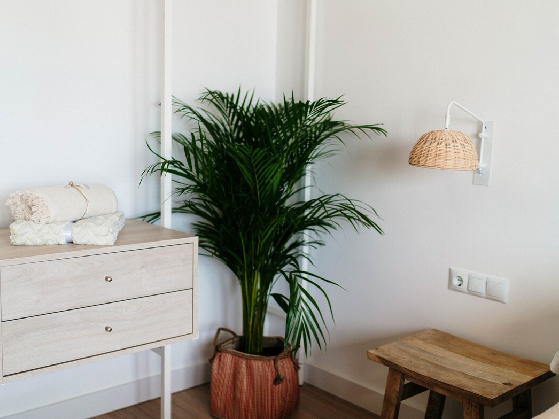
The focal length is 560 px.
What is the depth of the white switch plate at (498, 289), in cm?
196.8
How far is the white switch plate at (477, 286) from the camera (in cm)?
202.9
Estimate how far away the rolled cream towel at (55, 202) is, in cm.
187.2
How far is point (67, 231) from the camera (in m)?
1.785
